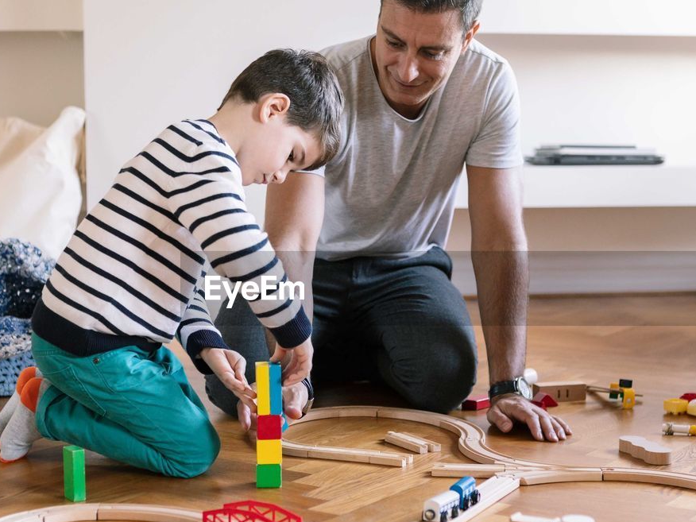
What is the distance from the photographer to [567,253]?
3.47 meters

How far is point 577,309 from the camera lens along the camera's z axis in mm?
3141

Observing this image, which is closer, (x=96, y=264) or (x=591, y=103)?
(x=96, y=264)

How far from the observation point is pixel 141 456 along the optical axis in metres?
1.46

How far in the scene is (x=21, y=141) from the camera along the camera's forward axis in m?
2.96

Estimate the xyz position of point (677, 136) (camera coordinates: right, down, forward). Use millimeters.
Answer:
(1101, -417, 3470)

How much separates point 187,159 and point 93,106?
1.68 metres

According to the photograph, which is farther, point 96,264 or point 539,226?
point 539,226

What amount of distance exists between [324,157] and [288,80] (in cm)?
14

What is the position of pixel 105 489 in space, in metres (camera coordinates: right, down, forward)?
(-0.34, 0.32, 1.42)

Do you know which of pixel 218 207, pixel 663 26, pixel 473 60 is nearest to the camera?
pixel 218 207

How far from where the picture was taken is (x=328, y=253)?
1966 millimetres

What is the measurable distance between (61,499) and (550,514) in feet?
2.11

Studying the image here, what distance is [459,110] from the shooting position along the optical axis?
6.11 ft

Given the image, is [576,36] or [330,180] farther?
[576,36]

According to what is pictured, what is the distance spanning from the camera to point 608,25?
3196 mm

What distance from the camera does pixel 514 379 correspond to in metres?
1.78

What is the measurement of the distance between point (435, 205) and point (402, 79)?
0.33 metres

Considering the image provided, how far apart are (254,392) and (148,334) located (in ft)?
0.57

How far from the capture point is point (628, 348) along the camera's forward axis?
8.32 feet

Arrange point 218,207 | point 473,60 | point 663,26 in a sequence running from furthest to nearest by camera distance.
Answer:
point 663,26, point 473,60, point 218,207

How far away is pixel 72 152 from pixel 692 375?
1.79 meters

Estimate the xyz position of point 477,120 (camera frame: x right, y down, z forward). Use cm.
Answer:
(23, -25, 186)
